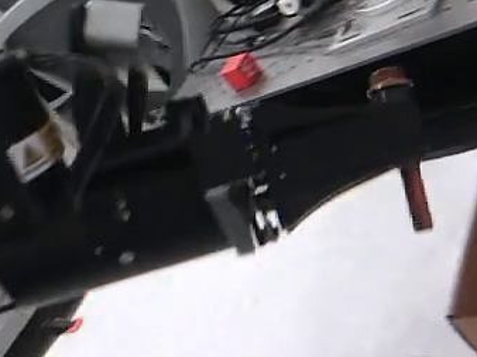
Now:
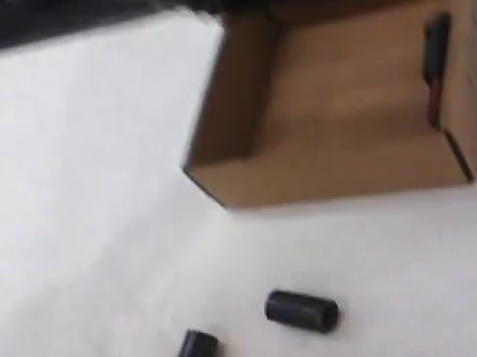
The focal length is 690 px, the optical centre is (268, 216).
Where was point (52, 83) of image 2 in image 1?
[303, 229]
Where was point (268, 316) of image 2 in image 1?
out of view
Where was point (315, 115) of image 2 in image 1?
out of view
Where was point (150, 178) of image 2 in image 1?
[402, 321]
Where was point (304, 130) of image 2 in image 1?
out of view
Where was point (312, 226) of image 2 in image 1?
out of view
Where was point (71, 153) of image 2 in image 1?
[322, 293]
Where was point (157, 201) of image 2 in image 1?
[410, 344]
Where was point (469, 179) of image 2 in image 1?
out of view
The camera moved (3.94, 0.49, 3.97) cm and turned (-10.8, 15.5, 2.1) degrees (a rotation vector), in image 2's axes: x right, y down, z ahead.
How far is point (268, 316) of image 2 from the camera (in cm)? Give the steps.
Same point in image 1: out of view, so can't triangulate
Depth ≈ 34.8 cm
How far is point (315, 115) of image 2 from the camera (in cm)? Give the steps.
Same point in image 1: out of view, so can't triangulate
Depth ≈ 42.4 cm
